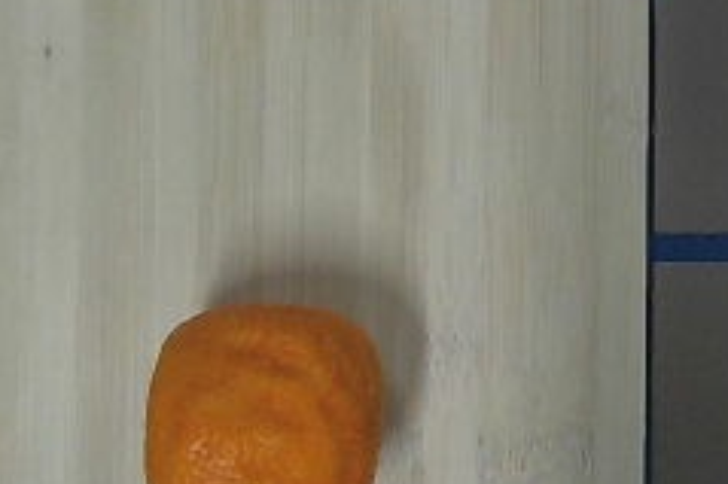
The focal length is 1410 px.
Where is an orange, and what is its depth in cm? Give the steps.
Location: (263, 421)
Endpoints: (144, 421), (385, 421)
Span in pixels = 385 - 144 = 241 px
Actual span ≈ 7.0 cm
Depth = focal length · actual span / span in pixels = 1410 · 7.0 / 241 = 41.0 cm
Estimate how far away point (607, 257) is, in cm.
47.3
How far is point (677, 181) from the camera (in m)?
0.481
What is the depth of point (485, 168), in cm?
47.2
